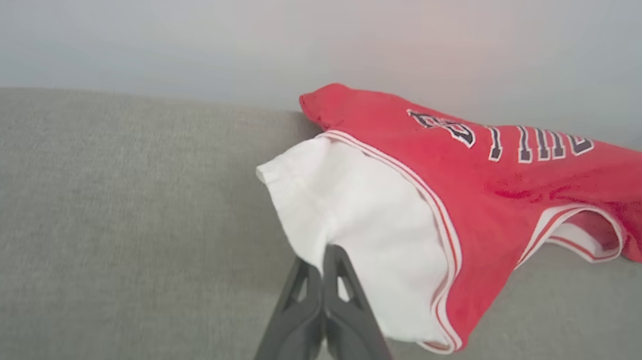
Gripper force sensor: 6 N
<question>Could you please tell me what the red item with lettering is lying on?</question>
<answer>A grey fabric surface</answer>
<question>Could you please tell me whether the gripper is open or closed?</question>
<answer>Closed, pinching fabric</answer>
<question>How far are the point at (x=225, y=214) and the spot near (x=330, y=13) from each other (centimetres)? A rough figure will do.</question>
<answer>26 cm</answer>
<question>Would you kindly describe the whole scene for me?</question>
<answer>A red sleeveless jersey with dark, white-edged lettering and white trim lies on a grey fabric surface. Dark gripper fingers at the bottom are pinching white cloth at the jersey's lower end. A pale, plain area fills the top of the view.</answer>
<question>Which sits further from the lens, the point at (x=118, y=129) or the point at (x=604, y=80)?</question>
<answer>The point at (x=604, y=80)</answer>
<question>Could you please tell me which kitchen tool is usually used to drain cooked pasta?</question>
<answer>A colander</answer>
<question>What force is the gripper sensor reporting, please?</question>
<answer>6 N</answer>
<question>the depth at the spot near (x=330, y=13) (centimetres)? A rough figure will do.</question>
<answer>40 cm</answer>
